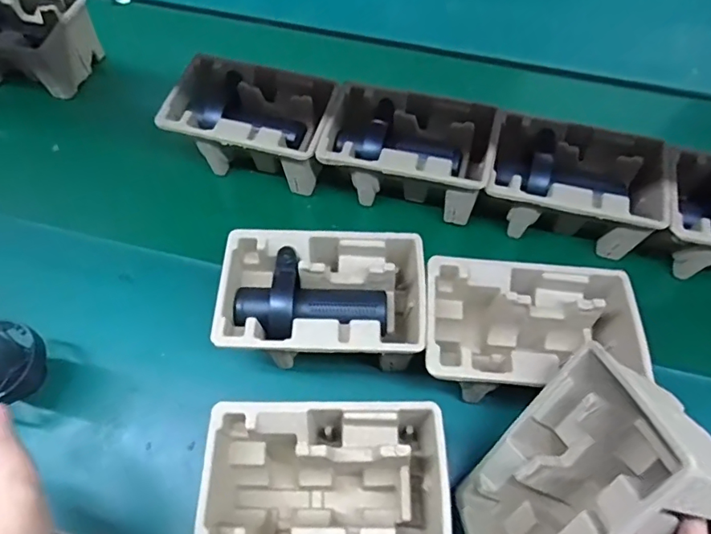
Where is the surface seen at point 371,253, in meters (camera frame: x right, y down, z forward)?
(0.019, -0.016, 0.604)

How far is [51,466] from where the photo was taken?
57.7 cm

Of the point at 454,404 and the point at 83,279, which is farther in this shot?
the point at 83,279

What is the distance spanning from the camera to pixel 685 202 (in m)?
0.658

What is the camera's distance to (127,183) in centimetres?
78.2

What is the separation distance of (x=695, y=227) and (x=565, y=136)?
19.1cm

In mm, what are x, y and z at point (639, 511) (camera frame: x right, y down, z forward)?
(201, 172, 359)

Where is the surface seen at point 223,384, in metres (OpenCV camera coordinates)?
(-0.162, 0.145, 0.626)

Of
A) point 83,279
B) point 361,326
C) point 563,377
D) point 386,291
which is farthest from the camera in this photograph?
point 83,279

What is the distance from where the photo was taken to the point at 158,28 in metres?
0.993

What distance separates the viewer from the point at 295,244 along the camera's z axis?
0.589 meters

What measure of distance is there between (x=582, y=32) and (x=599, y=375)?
0.806 m

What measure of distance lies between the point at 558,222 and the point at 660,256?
6.19 inches

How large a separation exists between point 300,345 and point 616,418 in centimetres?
30.3

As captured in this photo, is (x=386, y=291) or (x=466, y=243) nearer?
(x=386, y=291)

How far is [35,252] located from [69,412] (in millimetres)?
251

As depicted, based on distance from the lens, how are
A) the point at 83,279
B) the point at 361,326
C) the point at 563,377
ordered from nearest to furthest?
the point at 563,377 → the point at 361,326 → the point at 83,279

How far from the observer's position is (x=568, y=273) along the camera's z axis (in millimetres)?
579

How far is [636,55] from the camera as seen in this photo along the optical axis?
0.958m

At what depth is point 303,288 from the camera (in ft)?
1.988

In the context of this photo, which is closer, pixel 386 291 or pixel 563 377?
pixel 563 377

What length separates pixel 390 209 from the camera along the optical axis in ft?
2.465

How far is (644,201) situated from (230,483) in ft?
1.997
